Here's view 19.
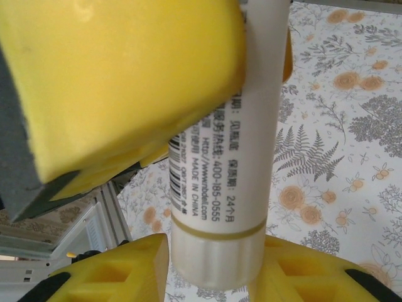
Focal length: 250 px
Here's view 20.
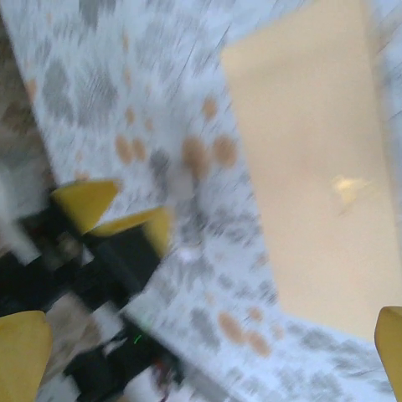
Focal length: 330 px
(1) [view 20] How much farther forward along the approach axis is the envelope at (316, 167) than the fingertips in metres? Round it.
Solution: Approximately 0.13 m.
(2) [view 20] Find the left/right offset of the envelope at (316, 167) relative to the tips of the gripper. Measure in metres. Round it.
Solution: I'd say 0.07 m to the right.
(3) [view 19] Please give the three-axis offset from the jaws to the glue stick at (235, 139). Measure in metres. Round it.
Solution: The move is 0.00 m to the right, 0.05 m up and 0.03 m back.
